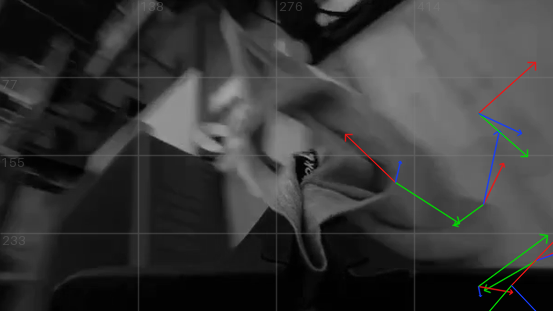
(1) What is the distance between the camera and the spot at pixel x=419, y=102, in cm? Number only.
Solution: 51.7
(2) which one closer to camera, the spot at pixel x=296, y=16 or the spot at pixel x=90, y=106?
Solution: spot at pixel x=296, y=16
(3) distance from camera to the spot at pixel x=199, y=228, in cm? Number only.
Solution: 58.0
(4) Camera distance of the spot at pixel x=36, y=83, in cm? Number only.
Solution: 305.2
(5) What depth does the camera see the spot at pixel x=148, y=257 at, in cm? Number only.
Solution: 44.2
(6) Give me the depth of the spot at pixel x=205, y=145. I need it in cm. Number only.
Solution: 80.9
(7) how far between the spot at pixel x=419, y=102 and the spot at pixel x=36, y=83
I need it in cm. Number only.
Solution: 380.5
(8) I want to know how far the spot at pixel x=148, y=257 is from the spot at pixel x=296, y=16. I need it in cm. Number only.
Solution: 53.4
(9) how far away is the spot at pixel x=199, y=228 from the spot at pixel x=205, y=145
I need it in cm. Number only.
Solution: 28.8
